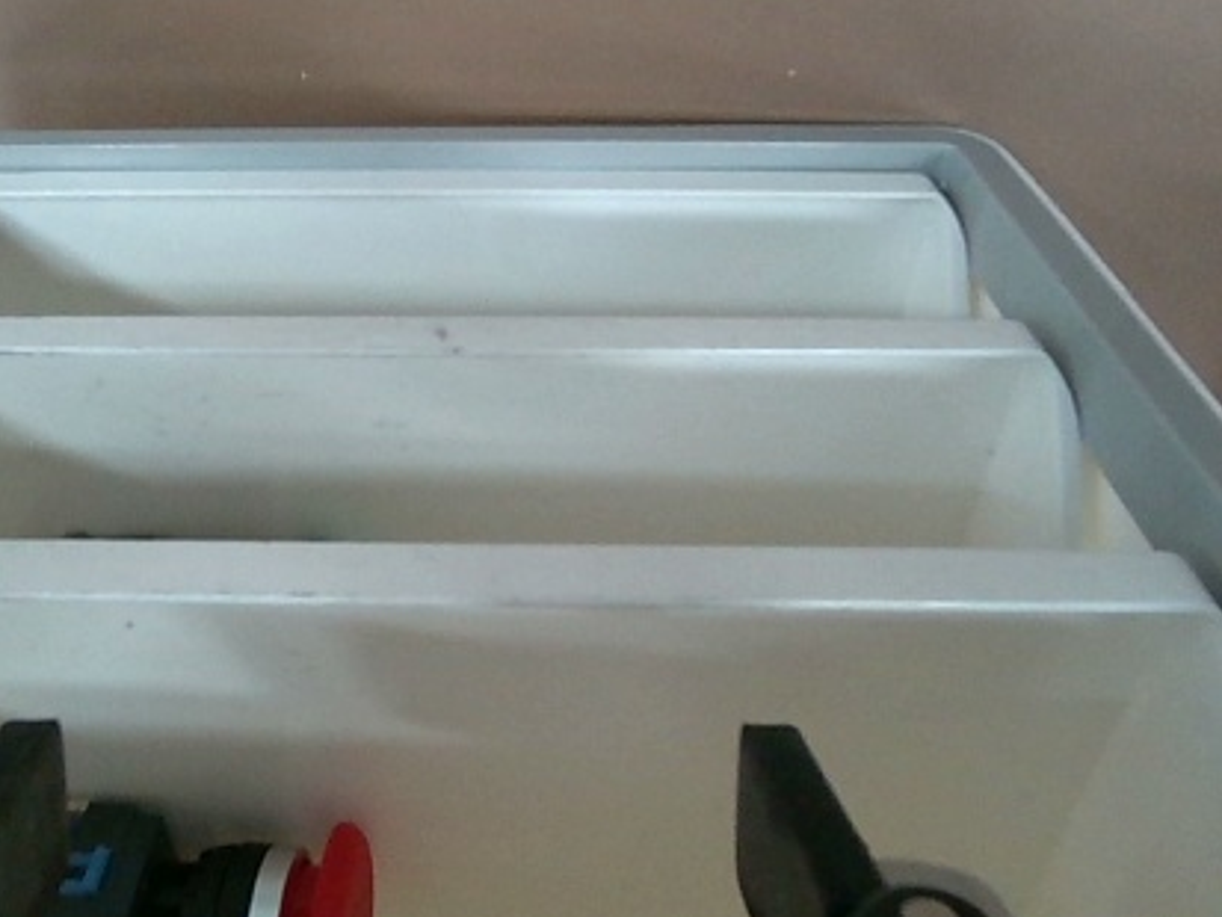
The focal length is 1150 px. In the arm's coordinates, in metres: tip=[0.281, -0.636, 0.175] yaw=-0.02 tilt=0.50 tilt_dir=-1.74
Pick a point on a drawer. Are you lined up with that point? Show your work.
Drawer: pixel (412, 672)
Spot straight below the gripper: (425, 651)
Offset right in the image ≈ -0.002 m
Offset up in the image ≈ -0.005 m
Image right, in the arm's axes = (cos(yaw), sin(yaw)) = (cos(-0.02), sin(-0.02)) = (1.000, -0.020)
Image up, in the arm's axes = (-sin(yaw), cos(yaw)) = (0.020, 1.000)
Move = offset right × image right + offset up × image up = -0.002 × (1.000, -0.020) + (-0.005) × (0.020, 1.000) = (-0.002, -0.005) m
Goal = tip + move = (0.281, -0.636) + (-0.002, -0.005) = (0.279, -0.641) m
Distance to move = √((-0.002)² + (-0.005)²) = 0.005 m
Lined up (within 0.02 m)? 0.005 < 0.02, so yes
